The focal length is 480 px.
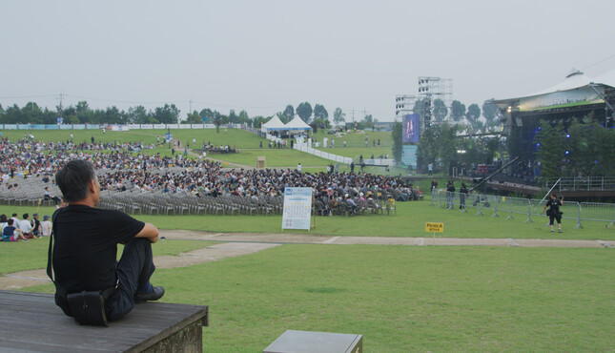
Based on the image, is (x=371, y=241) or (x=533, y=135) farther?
(x=533, y=135)

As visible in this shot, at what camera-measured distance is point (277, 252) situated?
15.9 m

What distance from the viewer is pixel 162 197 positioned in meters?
28.1

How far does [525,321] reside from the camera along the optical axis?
766cm

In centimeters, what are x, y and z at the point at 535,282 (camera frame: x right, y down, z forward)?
(508, 237, 1073)

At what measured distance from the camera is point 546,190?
33.2 metres

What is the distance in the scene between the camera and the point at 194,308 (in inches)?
176

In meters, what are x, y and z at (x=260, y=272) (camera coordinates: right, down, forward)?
(-1.17, 2.41, 12.09)

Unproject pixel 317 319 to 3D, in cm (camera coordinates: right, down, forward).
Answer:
(17, 227, 767)

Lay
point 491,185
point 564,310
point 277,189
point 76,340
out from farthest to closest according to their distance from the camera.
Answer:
point 491,185
point 277,189
point 564,310
point 76,340

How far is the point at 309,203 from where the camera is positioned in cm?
2155

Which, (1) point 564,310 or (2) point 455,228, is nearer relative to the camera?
(1) point 564,310

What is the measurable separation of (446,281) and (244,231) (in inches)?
486

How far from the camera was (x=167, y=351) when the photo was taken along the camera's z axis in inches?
161

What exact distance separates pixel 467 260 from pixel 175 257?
28.6ft

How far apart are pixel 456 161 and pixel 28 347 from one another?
162 feet

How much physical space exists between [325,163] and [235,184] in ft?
106

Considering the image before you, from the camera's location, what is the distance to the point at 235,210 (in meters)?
27.7

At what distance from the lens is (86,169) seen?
4.20 metres

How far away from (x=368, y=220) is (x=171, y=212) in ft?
38.8

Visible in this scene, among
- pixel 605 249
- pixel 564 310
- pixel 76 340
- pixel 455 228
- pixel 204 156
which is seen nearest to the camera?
pixel 76 340

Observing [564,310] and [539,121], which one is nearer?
[564,310]

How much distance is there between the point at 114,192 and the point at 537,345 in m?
31.8
